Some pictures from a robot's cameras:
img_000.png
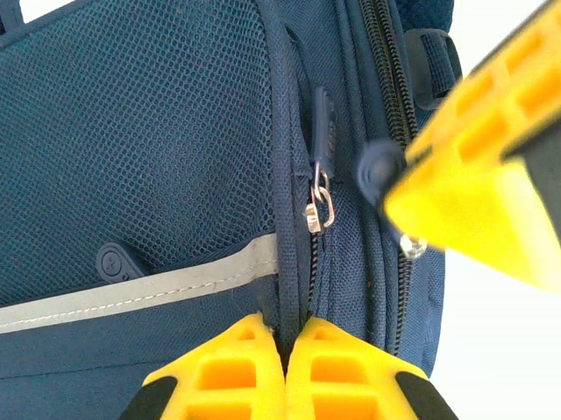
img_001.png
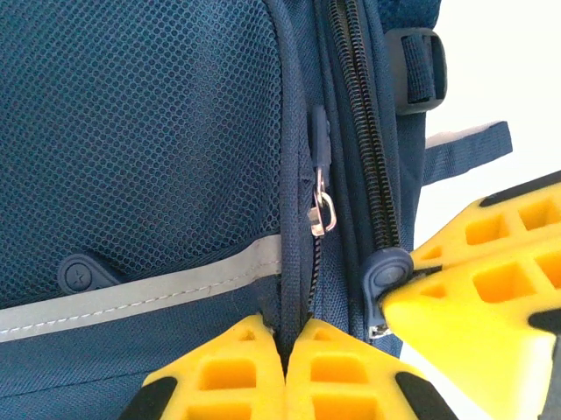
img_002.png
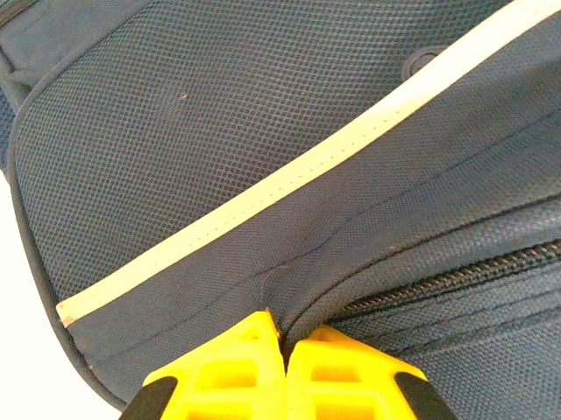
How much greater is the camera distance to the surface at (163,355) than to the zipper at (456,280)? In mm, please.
50 millimetres

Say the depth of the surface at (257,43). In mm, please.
108 millimetres

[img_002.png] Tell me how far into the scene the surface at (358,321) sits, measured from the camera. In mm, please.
83 millimetres

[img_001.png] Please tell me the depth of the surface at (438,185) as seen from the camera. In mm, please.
244 millimetres

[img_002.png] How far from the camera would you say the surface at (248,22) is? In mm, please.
110 millimetres

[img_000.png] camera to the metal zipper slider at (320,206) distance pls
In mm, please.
97 millimetres

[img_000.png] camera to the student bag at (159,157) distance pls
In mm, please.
115 millimetres

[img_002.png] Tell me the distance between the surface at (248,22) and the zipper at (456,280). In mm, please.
96 millimetres

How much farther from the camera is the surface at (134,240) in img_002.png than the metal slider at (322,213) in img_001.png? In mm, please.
21 millimetres

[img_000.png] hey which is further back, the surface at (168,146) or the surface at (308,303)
the surface at (168,146)

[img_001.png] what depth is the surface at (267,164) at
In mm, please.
98 millimetres

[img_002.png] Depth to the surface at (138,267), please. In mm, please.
122 millimetres

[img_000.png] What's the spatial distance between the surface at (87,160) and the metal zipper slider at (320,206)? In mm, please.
86 millimetres

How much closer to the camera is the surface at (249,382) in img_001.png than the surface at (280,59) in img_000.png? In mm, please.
27 millimetres

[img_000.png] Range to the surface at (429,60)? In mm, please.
139 millimetres

